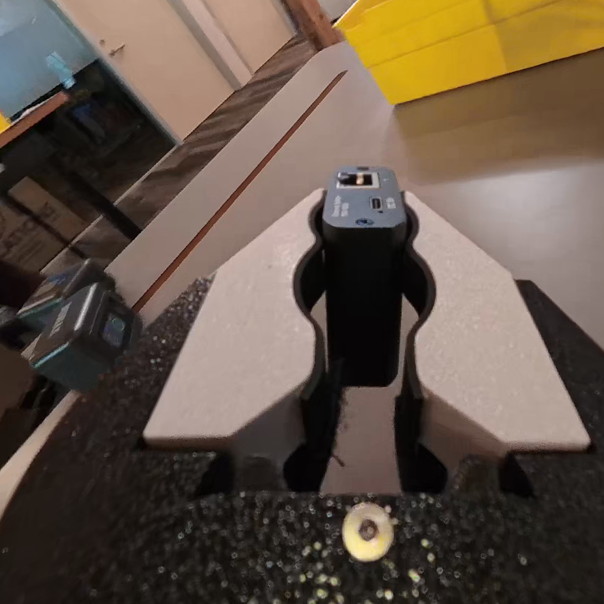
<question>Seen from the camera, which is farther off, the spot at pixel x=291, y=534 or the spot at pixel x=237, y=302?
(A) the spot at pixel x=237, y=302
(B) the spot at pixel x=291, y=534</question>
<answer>A</answer>
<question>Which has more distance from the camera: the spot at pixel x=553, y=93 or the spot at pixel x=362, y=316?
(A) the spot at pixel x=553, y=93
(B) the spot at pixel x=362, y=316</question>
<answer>A</answer>
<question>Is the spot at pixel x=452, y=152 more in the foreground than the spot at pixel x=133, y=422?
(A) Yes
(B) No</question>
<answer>B</answer>
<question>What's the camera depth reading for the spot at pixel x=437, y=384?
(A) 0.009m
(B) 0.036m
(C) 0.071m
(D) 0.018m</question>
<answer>C</answer>
